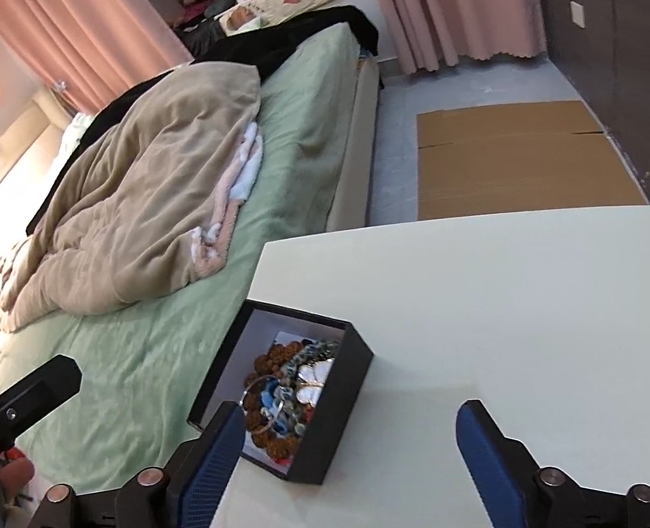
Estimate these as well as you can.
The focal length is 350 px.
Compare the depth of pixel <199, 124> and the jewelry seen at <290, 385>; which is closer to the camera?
jewelry seen at <290, 385>
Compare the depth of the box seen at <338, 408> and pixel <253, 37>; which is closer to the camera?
box seen at <338, 408>
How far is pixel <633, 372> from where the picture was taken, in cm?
16.9
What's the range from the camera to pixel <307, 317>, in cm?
25.9
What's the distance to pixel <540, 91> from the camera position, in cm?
109.1
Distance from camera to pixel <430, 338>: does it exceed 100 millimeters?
Yes.
